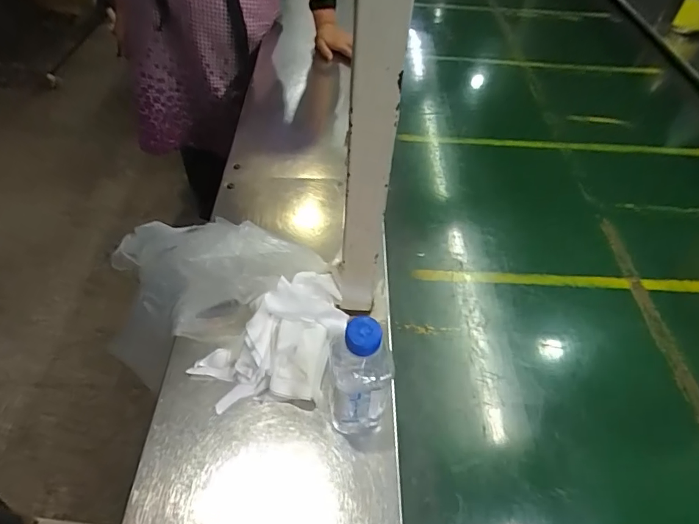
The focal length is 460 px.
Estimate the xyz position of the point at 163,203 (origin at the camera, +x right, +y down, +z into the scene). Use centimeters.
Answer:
(-69.5, -21.9, 170.2)

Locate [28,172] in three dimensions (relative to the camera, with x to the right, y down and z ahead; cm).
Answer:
(-126.5, -35.5, 180.1)

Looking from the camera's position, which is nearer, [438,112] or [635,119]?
[438,112]

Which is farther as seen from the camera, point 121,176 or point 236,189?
point 121,176

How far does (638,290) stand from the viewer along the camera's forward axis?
66.9 cm

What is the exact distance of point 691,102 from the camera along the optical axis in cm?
112.5

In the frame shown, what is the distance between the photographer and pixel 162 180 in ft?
5.491

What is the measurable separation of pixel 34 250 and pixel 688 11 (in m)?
2.015

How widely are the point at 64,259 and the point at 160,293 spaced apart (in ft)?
3.689

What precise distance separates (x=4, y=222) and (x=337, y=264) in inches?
59.70

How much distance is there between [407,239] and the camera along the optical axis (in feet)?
2.350

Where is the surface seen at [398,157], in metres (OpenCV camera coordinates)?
(0.091, -0.193, 0.844)

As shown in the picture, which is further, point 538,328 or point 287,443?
point 538,328

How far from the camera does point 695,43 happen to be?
1.218 m

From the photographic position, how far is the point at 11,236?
151.5 cm

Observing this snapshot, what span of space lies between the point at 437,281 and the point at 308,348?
24.2 cm

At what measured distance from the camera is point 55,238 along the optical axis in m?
1.520

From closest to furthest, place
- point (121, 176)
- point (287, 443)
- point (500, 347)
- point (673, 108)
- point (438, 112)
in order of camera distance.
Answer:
point (287, 443), point (500, 347), point (438, 112), point (673, 108), point (121, 176)

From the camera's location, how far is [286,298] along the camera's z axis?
51.5 centimetres

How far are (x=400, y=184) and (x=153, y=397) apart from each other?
2.921ft

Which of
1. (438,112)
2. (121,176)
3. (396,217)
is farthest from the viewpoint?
(121,176)

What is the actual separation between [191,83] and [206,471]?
947mm

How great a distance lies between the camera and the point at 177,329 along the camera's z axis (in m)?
0.568
